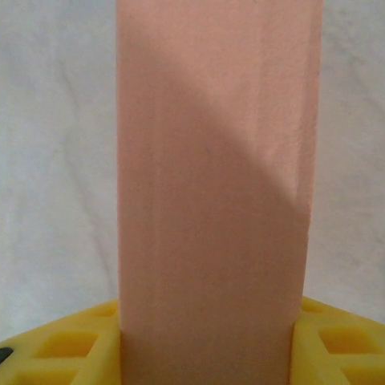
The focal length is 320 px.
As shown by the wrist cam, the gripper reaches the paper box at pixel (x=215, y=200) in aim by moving up.
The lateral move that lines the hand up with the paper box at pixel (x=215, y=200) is 2 millimeters to the right.
